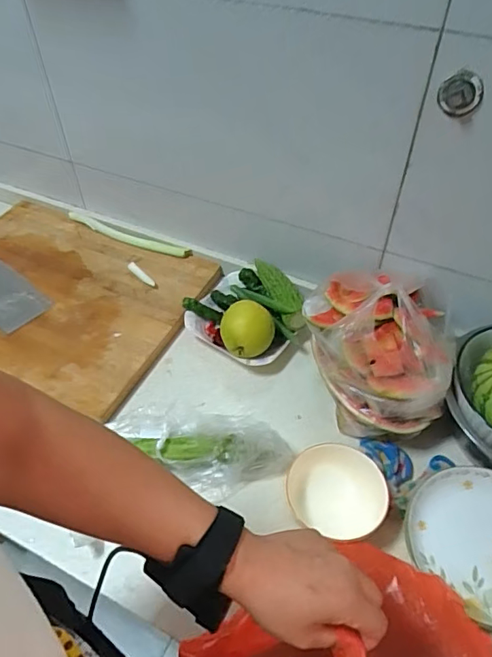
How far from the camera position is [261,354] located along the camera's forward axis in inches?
29.80

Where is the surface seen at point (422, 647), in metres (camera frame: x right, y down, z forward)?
(0.170, 0.307, 0.475)

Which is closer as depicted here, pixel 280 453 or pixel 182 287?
pixel 280 453

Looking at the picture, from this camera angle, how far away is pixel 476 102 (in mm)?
543

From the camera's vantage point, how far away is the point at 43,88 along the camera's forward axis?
0.853 m

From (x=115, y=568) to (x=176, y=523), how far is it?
0.283 metres

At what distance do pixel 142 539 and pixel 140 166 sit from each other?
4.048 feet

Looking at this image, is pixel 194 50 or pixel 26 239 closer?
pixel 194 50

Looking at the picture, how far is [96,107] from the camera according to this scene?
1088 mm

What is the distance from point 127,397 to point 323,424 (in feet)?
0.960

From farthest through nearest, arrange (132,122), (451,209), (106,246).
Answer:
(132,122) → (106,246) → (451,209)

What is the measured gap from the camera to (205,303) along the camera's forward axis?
83.7cm

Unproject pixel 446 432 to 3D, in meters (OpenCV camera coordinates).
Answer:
(0.282, 0.146, 0.693)

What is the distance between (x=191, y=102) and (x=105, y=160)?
0.338 m

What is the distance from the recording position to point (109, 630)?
55.6 cm

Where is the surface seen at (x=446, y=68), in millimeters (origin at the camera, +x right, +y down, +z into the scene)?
(213, -277, 524)

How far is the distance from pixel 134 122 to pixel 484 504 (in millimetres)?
1068

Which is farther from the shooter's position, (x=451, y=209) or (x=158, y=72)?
(x=158, y=72)

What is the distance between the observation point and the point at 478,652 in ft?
1.527

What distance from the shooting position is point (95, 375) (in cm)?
74.7

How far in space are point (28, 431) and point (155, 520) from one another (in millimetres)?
107

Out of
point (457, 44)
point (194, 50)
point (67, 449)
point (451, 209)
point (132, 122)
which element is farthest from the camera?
point (132, 122)

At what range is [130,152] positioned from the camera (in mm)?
1323
